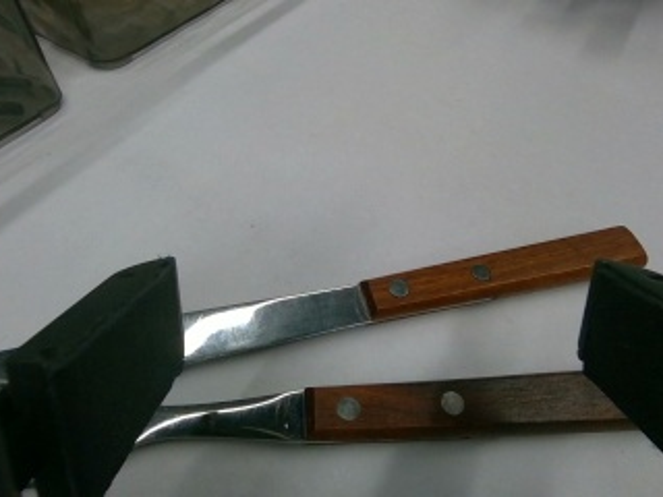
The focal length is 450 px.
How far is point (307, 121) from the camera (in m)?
0.187
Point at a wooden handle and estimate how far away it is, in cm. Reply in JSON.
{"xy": [554, 264], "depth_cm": 14.4}
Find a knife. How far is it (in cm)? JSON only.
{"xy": [239, 328], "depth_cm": 12.8}
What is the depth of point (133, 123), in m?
0.177
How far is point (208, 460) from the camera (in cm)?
11.0
